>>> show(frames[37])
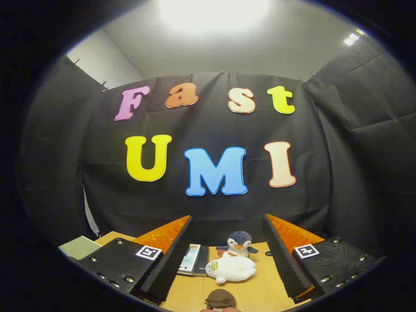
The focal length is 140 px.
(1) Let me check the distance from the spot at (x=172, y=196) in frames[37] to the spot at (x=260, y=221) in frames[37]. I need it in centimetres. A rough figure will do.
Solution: Roughly 55 centimetres.
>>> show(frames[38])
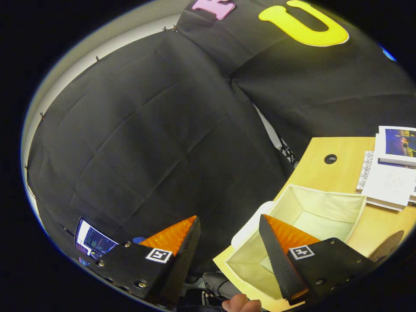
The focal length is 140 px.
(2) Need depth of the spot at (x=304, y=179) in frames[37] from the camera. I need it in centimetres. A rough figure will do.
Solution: Roughly 71 centimetres.
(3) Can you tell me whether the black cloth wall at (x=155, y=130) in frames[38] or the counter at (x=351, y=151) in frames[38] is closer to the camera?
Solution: The counter.
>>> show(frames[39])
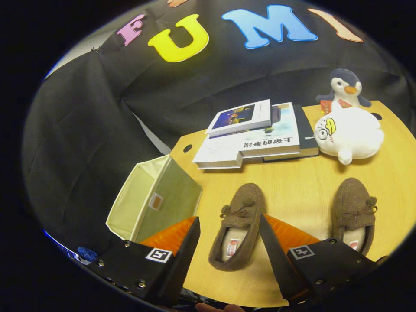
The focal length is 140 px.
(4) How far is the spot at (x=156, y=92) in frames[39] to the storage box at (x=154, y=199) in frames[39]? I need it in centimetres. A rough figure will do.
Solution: Roughly 77 centimetres.
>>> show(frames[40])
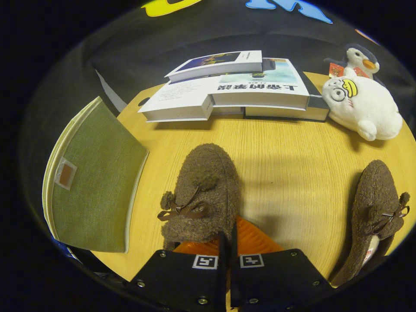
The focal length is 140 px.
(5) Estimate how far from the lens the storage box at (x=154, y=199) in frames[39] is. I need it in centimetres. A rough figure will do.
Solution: Roughly 28 centimetres.
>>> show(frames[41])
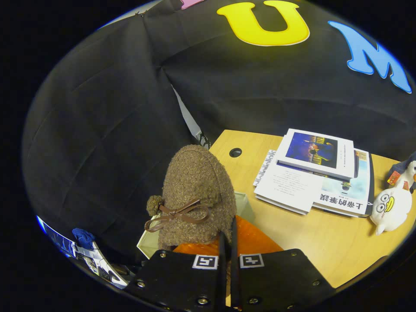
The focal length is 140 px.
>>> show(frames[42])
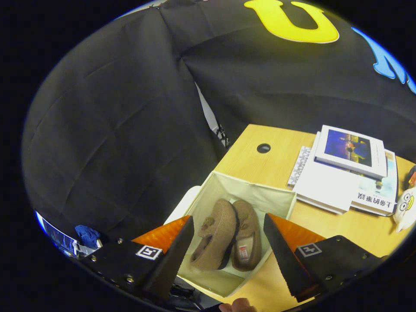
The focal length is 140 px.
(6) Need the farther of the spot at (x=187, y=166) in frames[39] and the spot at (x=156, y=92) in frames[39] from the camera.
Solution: The spot at (x=156, y=92) in frames[39].
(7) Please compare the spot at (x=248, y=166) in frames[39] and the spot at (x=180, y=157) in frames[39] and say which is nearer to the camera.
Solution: The spot at (x=248, y=166) in frames[39].
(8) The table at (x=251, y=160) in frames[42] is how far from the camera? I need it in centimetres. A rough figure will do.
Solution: Roughly 53 centimetres.
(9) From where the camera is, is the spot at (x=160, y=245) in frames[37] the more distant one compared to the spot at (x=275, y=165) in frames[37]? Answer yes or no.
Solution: No.
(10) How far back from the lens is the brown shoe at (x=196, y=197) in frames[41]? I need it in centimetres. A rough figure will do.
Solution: Roughly 12 centimetres.
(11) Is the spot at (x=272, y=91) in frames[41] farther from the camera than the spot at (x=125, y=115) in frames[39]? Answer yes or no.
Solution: No.
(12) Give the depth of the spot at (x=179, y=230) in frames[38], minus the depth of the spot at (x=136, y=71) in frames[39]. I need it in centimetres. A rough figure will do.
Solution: -56 centimetres.
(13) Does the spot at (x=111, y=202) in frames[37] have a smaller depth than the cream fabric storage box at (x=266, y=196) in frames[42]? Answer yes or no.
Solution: No.
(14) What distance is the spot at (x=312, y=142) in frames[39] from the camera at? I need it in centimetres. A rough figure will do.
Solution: Roughly 30 centimetres.
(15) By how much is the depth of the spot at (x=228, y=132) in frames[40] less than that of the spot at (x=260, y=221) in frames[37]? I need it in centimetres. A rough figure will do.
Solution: 44 centimetres.
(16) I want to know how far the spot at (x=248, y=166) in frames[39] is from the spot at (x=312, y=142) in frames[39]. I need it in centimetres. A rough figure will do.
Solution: Roughly 21 centimetres.
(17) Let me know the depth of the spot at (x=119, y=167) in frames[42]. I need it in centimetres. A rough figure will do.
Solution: Roughly 66 centimetres.
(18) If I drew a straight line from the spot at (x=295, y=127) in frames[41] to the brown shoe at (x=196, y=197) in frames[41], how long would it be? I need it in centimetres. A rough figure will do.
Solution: Roughly 62 centimetres.
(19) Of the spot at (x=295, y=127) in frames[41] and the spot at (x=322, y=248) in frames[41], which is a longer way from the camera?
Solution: The spot at (x=295, y=127) in frames[41].
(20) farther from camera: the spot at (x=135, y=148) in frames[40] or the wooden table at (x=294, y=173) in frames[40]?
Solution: The spot at (x=135, y=148) in frames[40].
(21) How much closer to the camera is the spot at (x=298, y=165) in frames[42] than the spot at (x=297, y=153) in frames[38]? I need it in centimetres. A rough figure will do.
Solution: 49 centimetres.
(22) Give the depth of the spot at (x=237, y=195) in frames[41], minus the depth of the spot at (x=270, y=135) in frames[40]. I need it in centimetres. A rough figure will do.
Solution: 5 centimetres.
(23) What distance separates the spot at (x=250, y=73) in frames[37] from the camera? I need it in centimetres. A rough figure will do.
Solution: Roughly 98 centimetres.
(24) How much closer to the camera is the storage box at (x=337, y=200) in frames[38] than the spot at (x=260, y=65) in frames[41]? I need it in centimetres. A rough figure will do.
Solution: 24 centimetres.
